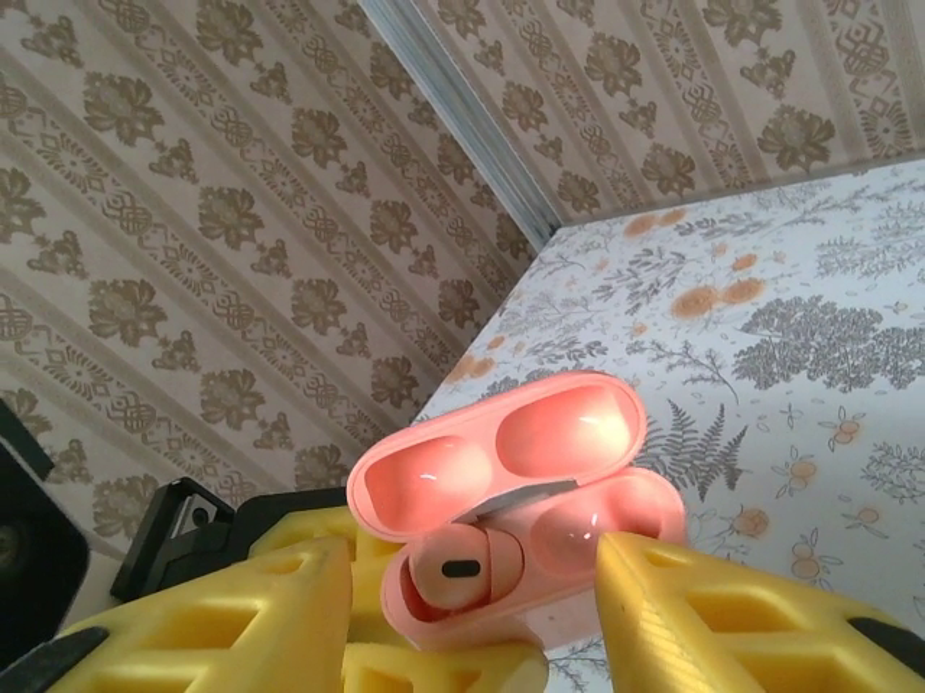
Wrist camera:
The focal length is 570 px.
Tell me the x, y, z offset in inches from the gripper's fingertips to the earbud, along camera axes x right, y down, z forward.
(-0.1, 0.2, 0.5)

